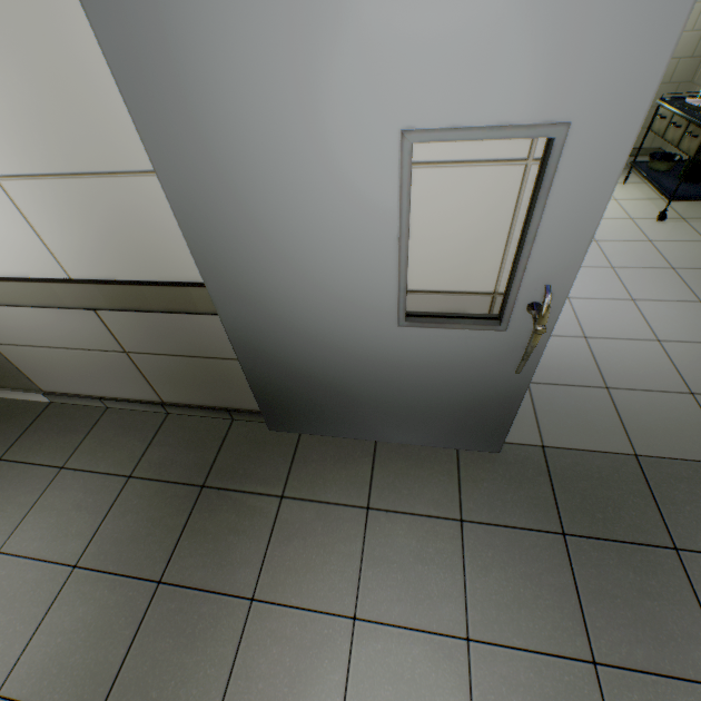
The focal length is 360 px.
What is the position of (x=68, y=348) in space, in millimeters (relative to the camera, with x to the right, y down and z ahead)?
(-1753, -10, 2205)

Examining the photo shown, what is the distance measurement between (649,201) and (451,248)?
4458 mm

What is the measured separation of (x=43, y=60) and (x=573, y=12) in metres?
1.49

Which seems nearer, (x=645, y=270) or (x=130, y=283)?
(x=130, y=283)

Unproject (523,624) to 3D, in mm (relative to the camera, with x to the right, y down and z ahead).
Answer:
(763, 1211, 1566)

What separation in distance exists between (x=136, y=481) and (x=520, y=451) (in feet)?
7.73

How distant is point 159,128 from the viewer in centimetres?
112

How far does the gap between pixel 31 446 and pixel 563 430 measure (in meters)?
3.53

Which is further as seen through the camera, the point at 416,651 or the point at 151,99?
the point at 416,651

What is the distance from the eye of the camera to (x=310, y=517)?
1.96m

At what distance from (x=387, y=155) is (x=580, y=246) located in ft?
2.29

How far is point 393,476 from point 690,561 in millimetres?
1439

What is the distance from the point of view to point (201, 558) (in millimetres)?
1859

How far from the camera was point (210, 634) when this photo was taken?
1.63 m

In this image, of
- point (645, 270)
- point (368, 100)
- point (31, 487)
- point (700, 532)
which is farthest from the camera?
point (645, 270)

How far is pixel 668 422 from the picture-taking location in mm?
2200

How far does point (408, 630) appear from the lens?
5.19 ft

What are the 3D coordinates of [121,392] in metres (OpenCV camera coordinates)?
(-1.60, 0.29, 2.48)

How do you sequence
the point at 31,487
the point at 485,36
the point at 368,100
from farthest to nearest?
the point at 31,487 → the point at 368,100 → the point at 485,36

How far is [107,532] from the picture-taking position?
6.53 feet

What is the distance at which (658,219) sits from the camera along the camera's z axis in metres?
3.85

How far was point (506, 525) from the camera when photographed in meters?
1.86

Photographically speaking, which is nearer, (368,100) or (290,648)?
(368,100)
